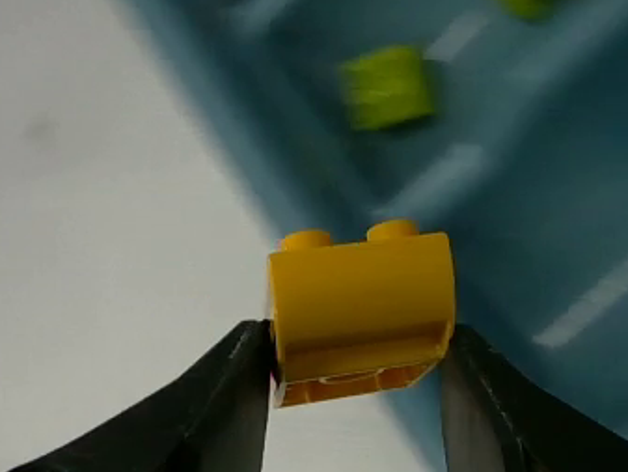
Depth comparison between the spot at pixel (88, 40) and the spot at pixel (217, 359): which is farther?
the spot at pixel (88, 40)

Find the distance between the spot at pixel (228, 306) and the spot at pixel (159, 217). I need it in inches.
2.8 inches

depth of the spot at pixel (364, 49)
I need it in inches.
13.7 inches

7.6 inches: is the spot at pixel (81, 310) farther than that from the camera?
yes

Is the distance from the camera to the spot at pixel (228, 306) smaller than the distance from the camera to the spot at pixel (56, 36)?
yes

